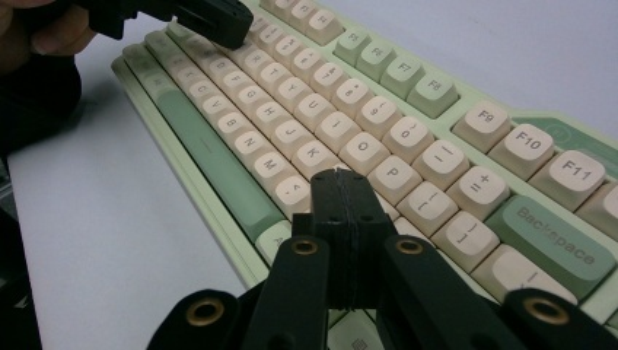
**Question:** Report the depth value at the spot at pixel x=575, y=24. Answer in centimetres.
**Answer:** 21.2 centimeters.

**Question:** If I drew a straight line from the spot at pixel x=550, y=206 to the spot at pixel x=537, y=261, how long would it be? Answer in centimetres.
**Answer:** 2.4 centimeters.

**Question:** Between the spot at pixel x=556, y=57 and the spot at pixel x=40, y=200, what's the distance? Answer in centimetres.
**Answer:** 34.1 centimeters.

